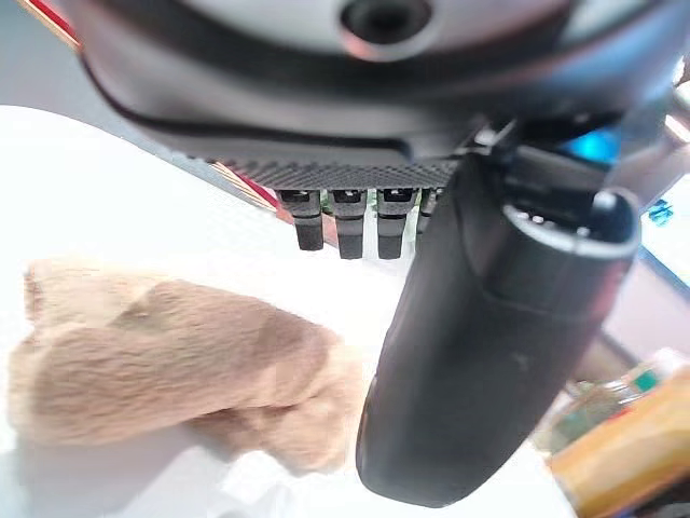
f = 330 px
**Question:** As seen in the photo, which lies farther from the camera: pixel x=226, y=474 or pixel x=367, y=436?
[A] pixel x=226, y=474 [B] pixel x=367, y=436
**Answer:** A

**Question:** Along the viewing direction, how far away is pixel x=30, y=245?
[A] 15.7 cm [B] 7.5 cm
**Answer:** A

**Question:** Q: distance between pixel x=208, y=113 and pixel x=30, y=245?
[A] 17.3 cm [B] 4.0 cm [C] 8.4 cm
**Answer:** A

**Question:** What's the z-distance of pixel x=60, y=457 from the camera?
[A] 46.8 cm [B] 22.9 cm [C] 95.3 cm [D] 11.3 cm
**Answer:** D

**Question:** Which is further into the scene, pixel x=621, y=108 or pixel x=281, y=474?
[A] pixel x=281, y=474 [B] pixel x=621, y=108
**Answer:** A

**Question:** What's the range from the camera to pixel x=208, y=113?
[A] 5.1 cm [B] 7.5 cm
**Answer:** A

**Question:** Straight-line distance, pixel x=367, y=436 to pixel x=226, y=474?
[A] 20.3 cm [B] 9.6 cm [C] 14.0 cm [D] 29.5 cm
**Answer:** B

